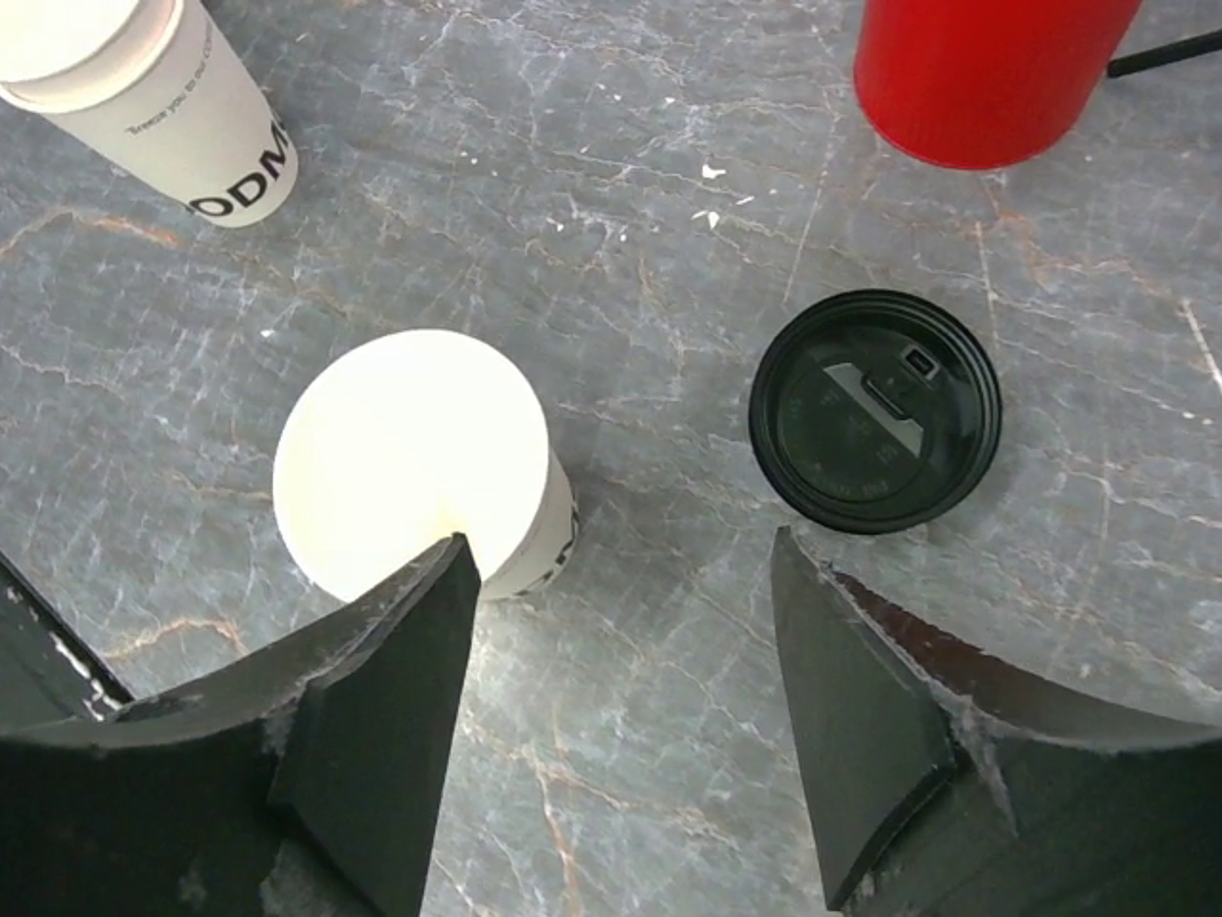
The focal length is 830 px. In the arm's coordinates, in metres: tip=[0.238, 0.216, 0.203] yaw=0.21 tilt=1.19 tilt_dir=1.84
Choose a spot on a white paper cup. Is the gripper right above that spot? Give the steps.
White paper cup: pixel (417, 459)
Going straight down, the gripper lands at: (694, 640)
Error right in the picture ≈ -0.081 m
Error up in the picture ≈ 0.050 m
Picture right, in the arm's axes = (cos(yaw), sin(yaw)) = (cos(0.21), sin(0.21)) = (0.978, 0.208)
Picture up, in the arm's axes = (-sin(yaw), cos(yaw)) = (-0.208, 0.978)
Move = error right × picture right + error up × picture up = -0.081 × (0.978, 0.208) + 0.050 × (-0.208, 0.978) = (-0.090, 0.032) m
Goal = tip + move = (0.238, 0.216) + (-0.090, 0.032) = (0.148, 0.248) m
Distance to move = √((-0.090)² + 0.032²) = 0.096 m
Lined up (within 0.02 m)? 0.096 ≥ 0.02, so no
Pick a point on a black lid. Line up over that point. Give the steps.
Black lid: pixel (873, 409)
Going straight down, the gripper lands at: (694, 640)
Error right in the picture ≈ 0.073 m
Error up in the picture ≈ 0.085 m
Picture right, in the arm's axes = (cos(yaw), sin(yaw)) = (cos(0.21), sin(0.21)) = (0.978, 0.208)
Picture up, in the arm's axes = (-sin(yaw), cos(yaw)) = (-0.208, 0.978)
Move = error right × picture right + error up × picture up = 0.073 × (0.978, 0.208) + 0.085 × (-0.208, 0.978) = (0.054, 0.098) m
Goal = tip + move = (0.238, 0.216) + (0.054, 0.098) = (0.292, 0.314) m
Distance to move = √(0.054² + 0.098²) = 0.112 m
Lined up before the move (within 0.02 m)? 0.112 ≥ 0.02, so no
